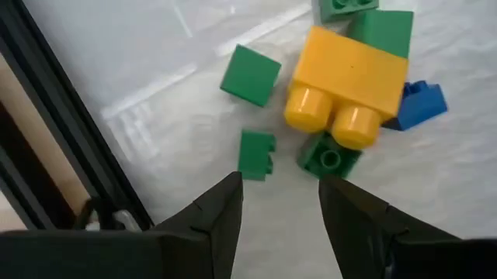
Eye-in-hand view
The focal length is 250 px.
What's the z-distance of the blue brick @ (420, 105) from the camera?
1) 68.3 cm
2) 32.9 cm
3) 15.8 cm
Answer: 3)
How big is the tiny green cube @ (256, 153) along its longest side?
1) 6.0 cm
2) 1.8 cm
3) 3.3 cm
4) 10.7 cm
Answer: 3)
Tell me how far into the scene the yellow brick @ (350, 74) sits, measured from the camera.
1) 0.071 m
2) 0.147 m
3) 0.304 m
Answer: 2)
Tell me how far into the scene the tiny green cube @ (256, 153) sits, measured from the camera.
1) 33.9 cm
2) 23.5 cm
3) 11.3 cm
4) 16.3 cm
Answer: 4)
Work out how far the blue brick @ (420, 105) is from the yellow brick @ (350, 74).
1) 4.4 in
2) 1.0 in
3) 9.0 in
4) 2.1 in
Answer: 4)
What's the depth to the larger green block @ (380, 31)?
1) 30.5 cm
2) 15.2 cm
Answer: 2)
